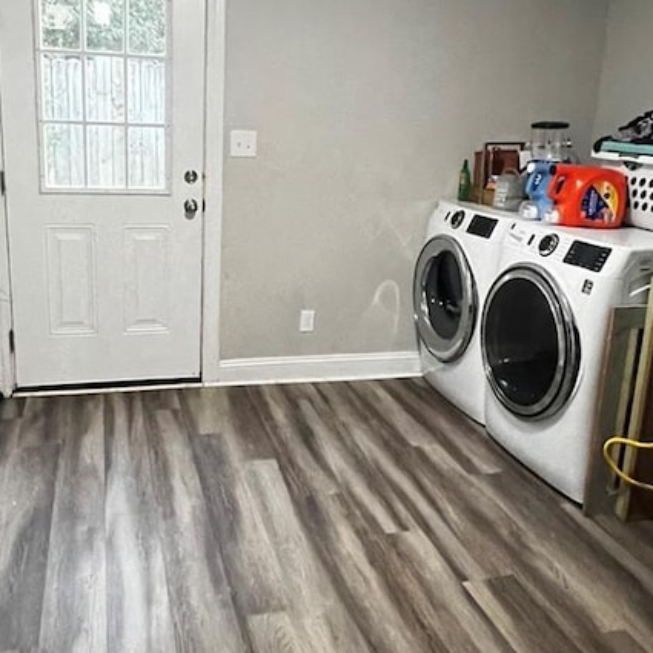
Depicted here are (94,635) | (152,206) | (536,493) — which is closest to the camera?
(94,635)

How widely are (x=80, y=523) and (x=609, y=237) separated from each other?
2035mm

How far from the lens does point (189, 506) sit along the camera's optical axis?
241 cm

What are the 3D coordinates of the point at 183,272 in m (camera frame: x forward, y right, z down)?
(3.28, -0.68, -0.26)

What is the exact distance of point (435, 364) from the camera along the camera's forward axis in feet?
11.4

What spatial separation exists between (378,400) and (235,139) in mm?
1406

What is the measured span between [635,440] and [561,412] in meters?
0.24

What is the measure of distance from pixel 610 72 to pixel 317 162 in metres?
1.55

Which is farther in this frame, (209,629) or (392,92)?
(392,92)

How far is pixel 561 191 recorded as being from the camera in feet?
9.03

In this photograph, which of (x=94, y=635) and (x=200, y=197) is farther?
(x=200, y=197)

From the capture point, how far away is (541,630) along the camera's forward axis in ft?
6.35

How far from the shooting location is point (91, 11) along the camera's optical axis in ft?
9.40

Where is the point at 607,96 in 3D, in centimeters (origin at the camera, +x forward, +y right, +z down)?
(357, 140, -116)

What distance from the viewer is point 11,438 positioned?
280 centimetres

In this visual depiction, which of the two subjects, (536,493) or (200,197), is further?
(200,197)

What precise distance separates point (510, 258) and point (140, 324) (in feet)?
5.59

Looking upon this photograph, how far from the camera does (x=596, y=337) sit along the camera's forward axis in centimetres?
236

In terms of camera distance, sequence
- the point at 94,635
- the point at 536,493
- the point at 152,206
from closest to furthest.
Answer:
the point at 94,635 < the point at 536,493 < the point at 152,206

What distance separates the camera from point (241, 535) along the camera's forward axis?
7.43ft

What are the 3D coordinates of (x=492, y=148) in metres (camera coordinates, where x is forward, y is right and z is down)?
(3.39, 0.79, -0.86)

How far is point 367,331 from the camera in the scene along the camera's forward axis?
12.0ft

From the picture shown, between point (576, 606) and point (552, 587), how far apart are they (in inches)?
3.4
